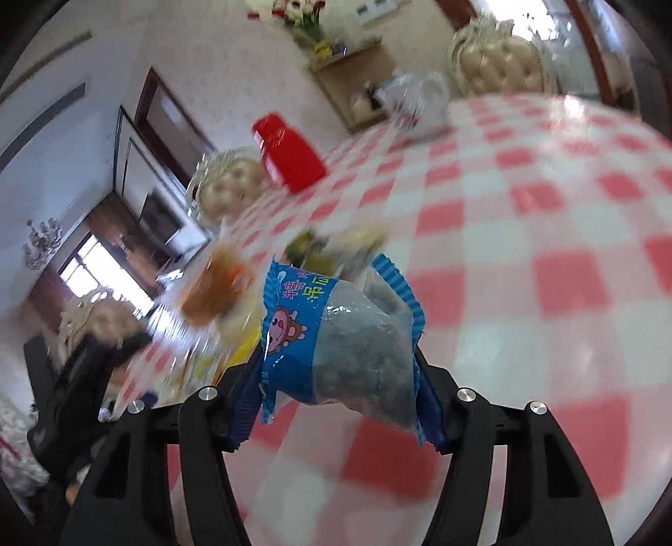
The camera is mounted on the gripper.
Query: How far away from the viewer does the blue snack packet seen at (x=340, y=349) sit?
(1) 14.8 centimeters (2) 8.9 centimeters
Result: (2) 8.9 centimeters
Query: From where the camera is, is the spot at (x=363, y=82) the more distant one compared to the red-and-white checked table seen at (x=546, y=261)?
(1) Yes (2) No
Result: (1) Yes
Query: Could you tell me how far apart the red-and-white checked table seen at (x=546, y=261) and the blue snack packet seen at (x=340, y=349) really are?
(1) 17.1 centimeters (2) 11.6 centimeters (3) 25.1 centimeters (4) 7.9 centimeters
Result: (1) 17.1 centimeters
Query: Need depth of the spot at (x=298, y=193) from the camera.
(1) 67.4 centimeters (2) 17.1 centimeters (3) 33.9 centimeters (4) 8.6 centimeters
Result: (1) 67.4 centimeters
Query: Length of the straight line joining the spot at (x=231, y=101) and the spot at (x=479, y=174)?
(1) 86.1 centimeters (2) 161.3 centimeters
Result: (2) 161.3 centimeters
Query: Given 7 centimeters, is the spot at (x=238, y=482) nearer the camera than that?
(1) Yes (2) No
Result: (2) No
